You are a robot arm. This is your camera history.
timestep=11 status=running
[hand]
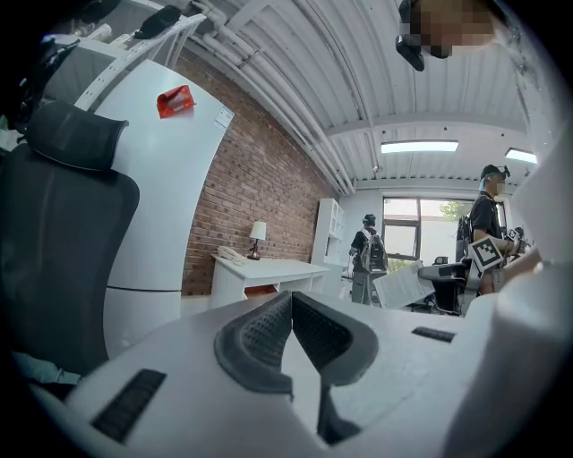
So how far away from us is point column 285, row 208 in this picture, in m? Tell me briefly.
1.80 meters or so.

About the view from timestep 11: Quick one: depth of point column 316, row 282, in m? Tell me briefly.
The depth is 1.58 meters.

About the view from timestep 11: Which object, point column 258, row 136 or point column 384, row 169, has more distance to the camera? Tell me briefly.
Point column 384, row 169.

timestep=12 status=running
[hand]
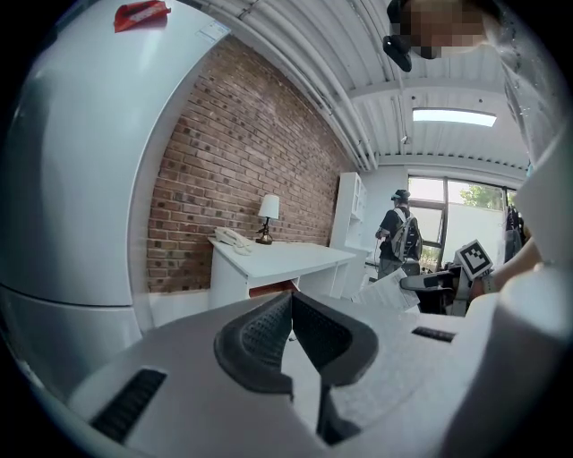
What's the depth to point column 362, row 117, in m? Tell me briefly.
Maybe 1.68 meters.

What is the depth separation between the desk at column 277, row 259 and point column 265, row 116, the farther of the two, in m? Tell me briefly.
Point column 265, row 116 sits 0.30 meters further back.

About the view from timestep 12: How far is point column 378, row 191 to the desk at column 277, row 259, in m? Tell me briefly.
Estimated: 2.97 meters.

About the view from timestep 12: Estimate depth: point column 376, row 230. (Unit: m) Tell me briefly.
Roughly 2.59 meters.

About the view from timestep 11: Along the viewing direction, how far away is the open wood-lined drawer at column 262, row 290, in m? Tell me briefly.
Somewhere near 0.99 meters.

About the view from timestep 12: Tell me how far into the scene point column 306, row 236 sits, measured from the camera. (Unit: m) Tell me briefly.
Roughly 1.66 meters from the viewpoint.

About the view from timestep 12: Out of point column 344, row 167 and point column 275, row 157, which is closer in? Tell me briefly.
Point column 275, row 157, I think.

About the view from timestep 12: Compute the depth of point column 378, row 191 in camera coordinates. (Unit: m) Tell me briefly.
I'd estimate 2.62 meters.

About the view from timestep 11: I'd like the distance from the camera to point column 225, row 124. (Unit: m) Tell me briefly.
The depth is 0.49 meters.

